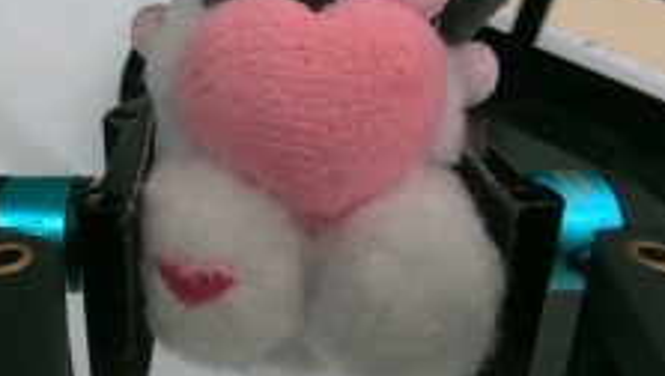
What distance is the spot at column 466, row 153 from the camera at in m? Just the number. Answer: 0.096
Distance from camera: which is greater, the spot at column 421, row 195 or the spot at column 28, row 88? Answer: spot at column 28, row 88
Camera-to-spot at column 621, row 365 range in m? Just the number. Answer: 0.072
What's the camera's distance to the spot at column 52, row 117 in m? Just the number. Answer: 0.299
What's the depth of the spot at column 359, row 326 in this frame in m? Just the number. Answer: 0.078
